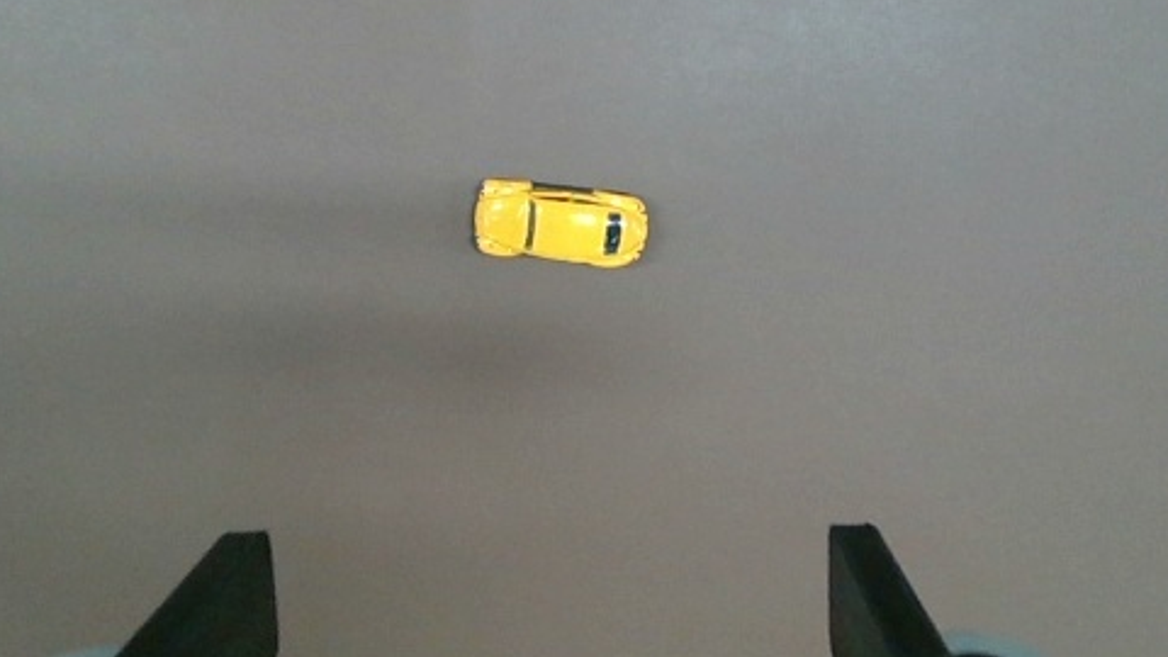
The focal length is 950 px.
From the image, estimate how long the car at (575, 225) really is. (Unit: millimeters) Tell me briefly.
103 millimeters or so.
I'm curious how wide the car at (575, 225) is. (Unit: millimeters) Tell me briefly.
44 millimeters
How far is the car at (575, 225) from me, looking through this camera? (Unit: millimeters) Tell me briefly.
Close to 554 millimeters.
